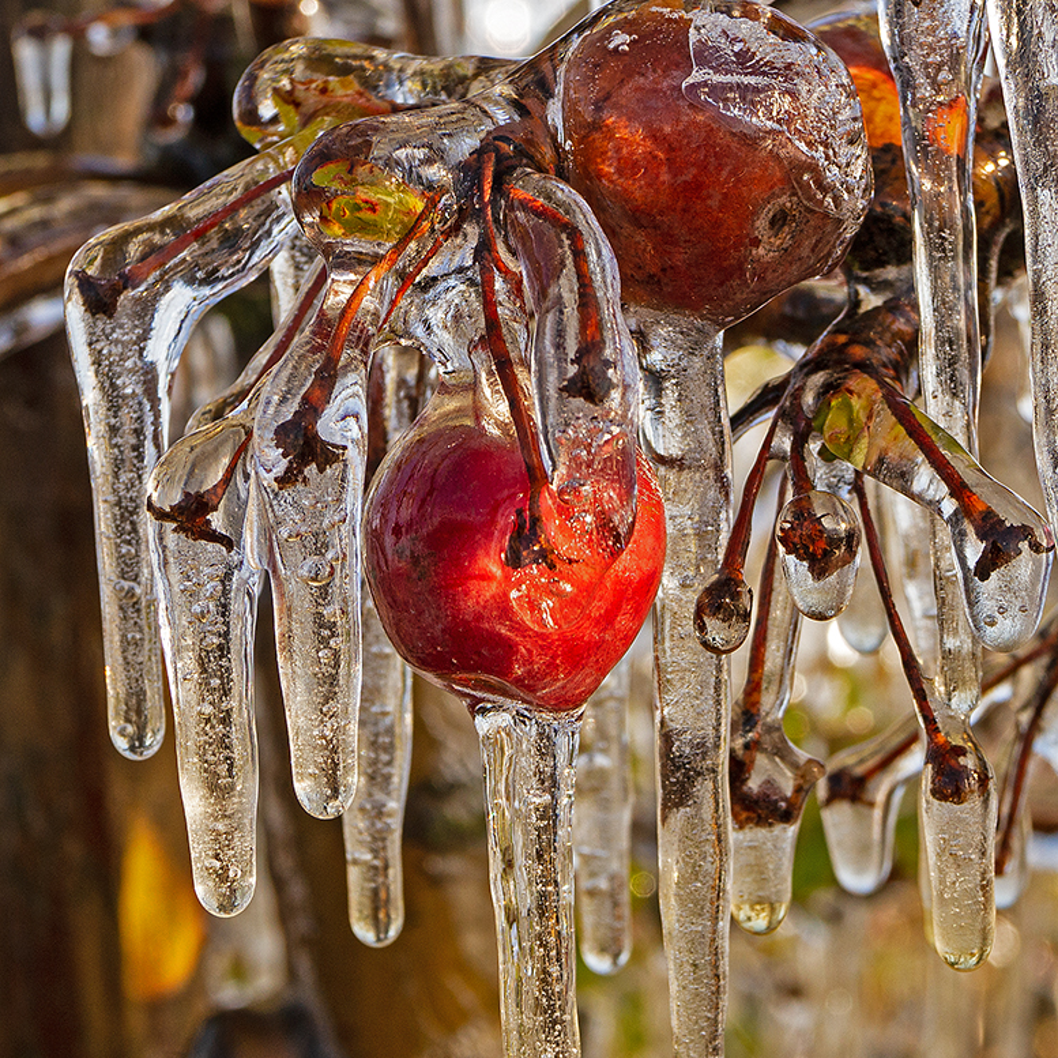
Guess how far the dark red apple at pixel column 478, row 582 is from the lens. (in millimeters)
138 mm
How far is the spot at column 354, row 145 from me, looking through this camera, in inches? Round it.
5 in
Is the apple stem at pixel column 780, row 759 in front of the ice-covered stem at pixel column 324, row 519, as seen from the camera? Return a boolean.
False
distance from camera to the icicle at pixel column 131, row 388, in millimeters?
154 mm
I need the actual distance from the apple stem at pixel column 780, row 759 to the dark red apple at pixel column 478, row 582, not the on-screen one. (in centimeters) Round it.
4 cm
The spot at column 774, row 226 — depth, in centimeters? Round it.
14 cm
